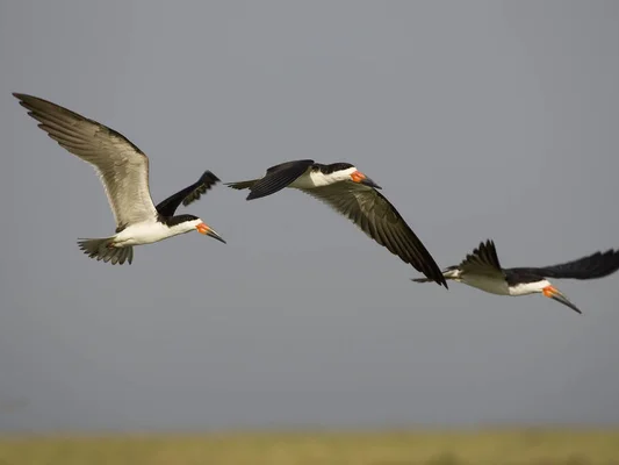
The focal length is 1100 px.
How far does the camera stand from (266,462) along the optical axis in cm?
1952

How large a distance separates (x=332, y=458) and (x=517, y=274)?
531cm

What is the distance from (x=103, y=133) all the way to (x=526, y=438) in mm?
10275

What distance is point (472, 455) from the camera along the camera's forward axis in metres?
19.5

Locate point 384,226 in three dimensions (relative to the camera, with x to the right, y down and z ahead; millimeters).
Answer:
(1153, -98, 16853)

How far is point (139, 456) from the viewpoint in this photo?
19.7 m

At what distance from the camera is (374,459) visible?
19.7 metres

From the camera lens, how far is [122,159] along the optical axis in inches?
607

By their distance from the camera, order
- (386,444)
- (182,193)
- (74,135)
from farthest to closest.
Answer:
(386,444), (182,193), (74,135)

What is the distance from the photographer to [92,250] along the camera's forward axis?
53.9 feet

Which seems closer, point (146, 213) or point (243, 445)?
point (146, 213)

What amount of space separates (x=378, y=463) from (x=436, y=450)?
4.19 ft

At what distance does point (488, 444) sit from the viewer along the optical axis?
20.3 m

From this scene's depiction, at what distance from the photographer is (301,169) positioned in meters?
15.6

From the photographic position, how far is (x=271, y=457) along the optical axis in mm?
19926

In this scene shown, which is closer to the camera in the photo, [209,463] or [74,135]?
[74,135]

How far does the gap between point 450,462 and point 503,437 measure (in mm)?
2463

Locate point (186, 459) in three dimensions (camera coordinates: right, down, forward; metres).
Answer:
(-2.20, 4.05, 19.72)

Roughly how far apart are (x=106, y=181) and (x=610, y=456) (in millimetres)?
10040

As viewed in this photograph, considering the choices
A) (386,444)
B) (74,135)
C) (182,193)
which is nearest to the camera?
(74,135)

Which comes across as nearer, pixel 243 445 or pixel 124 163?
pixel 124 163

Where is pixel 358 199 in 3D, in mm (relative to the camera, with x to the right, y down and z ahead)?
(751, -509, 16980)

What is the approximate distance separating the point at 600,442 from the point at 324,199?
7.62 m
